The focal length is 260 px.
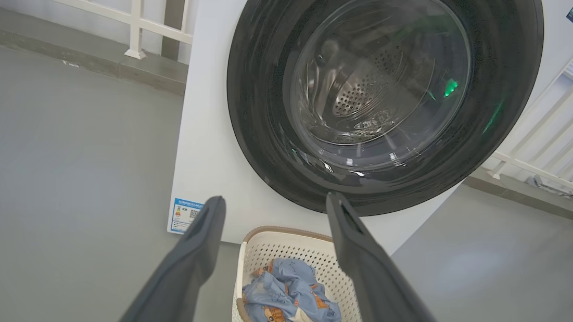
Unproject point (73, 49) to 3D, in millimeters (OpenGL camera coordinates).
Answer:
(-795, 417, -916)

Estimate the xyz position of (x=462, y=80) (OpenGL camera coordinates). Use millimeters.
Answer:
(280, 128, -409)

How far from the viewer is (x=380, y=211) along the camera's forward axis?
511 millimetres

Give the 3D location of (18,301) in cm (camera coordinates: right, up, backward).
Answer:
(-42.5, -22.5, -38.3)

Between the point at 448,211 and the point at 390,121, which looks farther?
the point at 448,211

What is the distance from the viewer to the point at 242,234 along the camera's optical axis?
579 mm

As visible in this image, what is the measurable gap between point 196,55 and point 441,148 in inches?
17.01

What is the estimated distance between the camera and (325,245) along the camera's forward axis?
1.915 feet

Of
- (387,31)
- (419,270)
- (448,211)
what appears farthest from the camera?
(448,211)

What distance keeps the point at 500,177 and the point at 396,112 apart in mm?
1439

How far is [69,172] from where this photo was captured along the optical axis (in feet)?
1.97

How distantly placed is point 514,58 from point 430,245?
0.72m

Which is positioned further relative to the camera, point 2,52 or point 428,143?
point 2,52

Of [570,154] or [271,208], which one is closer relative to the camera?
[271,208]

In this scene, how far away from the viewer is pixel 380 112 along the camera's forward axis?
479 millimetres

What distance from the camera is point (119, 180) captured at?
0.64 m

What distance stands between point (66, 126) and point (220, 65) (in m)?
0.63

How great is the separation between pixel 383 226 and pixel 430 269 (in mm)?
344

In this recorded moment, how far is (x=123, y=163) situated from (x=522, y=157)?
188.2cm

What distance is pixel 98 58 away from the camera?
936 millimetres

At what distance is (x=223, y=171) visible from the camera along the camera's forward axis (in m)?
0.47

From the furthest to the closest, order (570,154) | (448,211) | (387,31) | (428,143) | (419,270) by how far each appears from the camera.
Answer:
(570,154) > (448,211) > (419,270) > (428,143) > (387,31)

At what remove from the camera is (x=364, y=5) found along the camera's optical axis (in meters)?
0.34
